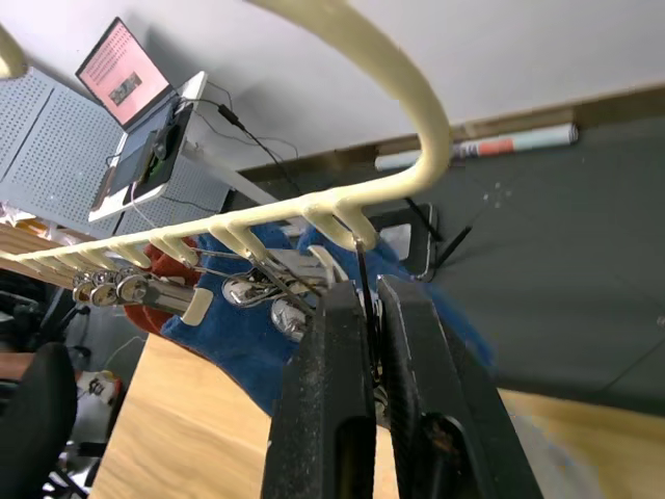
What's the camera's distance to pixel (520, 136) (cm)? 110.3 cm
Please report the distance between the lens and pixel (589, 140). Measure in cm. 102.4 cm
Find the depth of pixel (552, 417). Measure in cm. 27.9 cm
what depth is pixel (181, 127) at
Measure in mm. 1051 mm
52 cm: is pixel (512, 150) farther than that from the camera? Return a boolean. True
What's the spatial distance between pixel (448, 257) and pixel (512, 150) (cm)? 34.8 cm
